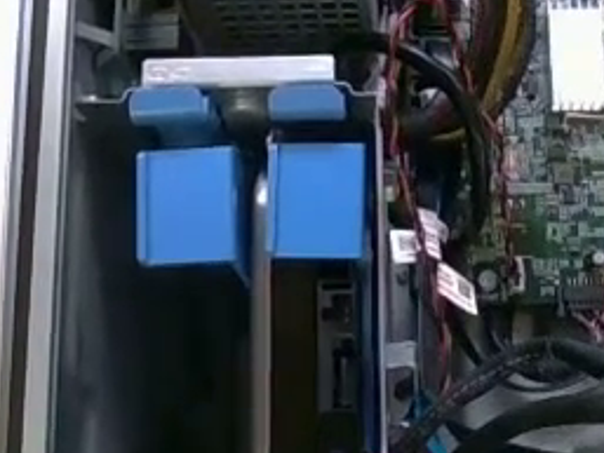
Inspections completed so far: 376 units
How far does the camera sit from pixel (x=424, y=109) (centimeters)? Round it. 30 centimeters
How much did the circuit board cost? The photo can't tell me that.
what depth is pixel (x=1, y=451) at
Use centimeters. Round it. 36 centimeters
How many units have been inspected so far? 376 units
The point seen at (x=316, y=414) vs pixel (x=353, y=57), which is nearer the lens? The point seen at (x=316, y=414)
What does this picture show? It shows the inside of an electronic device, with two blue blocks in a metal bay beside cables and a green circuit board.
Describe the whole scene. The view looks down into an open metal enclosure. A dark bay on the left holds two bright blue parts side by side, with a metal divider running between them. On the right are black cables, twisted red and black wires, small white labels and a green circuit board.
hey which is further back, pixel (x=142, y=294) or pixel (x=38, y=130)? Pixel (x=142, y=294)
